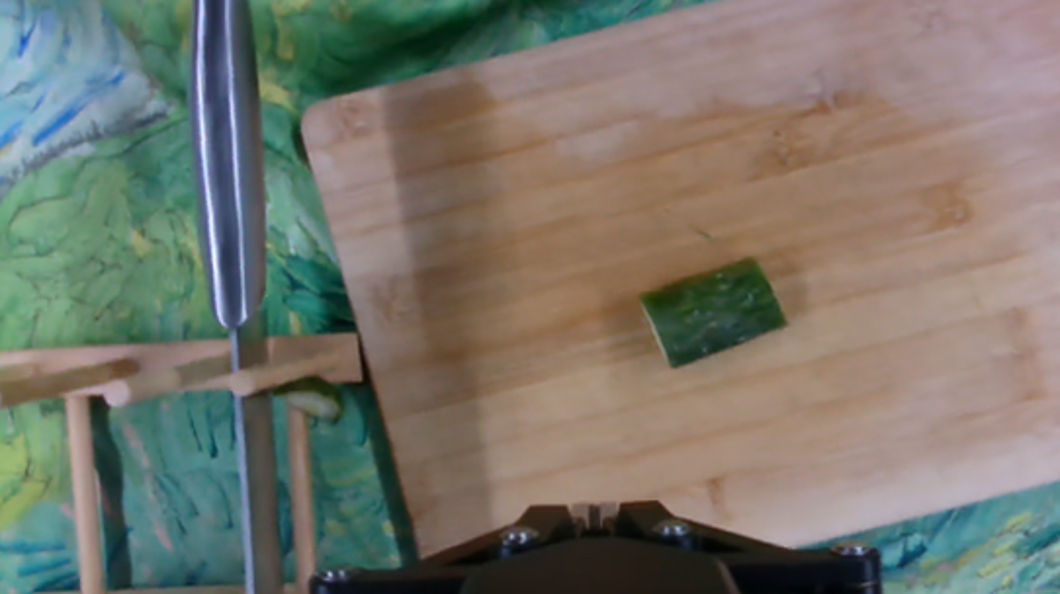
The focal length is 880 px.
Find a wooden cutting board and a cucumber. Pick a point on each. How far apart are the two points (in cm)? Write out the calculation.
Wooden cutting board: pixel (910, 137), depth ≈ 37.6 cm
Cucumber: pixel (714, 313), depth ≈ 36.1 cm
Offset across the image ≈ 11.3 cm
Depth offset = 37.6 - 36.1 = 1.5 cm
Distance = √(offset across the image² + depth offset²) = √(11.3² + 1.5²) = 11.4 cm
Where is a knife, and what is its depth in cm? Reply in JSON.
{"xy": [227, 155], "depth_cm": 29.8}
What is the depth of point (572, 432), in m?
0.382
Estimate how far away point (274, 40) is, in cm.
36.5
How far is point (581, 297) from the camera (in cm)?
37.9
